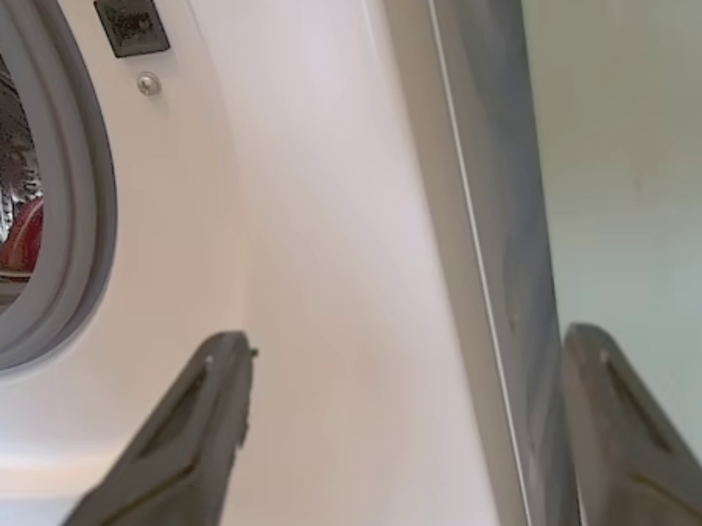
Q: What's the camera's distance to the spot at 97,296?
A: 14.8 inches
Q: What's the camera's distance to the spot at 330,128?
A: 10.2 inches
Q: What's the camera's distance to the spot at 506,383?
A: 12.7 inches
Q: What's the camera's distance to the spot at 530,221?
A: 11.1 inches
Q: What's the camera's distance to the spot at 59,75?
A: 11.7 inches
